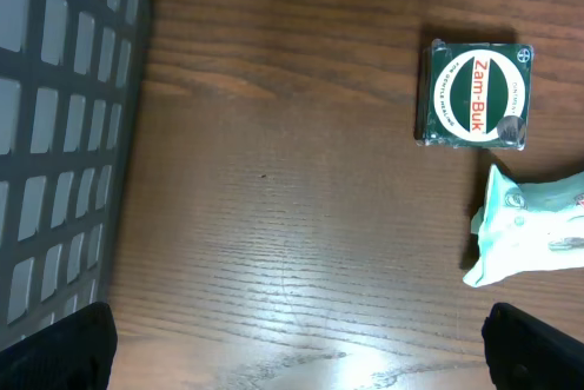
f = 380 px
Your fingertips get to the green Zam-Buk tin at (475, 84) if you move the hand 4.3 inches right, 1.1 inches up and 6.5 inches forward.
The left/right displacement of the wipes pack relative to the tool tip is 6.7 inches right.
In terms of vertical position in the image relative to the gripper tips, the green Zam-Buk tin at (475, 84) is further up.
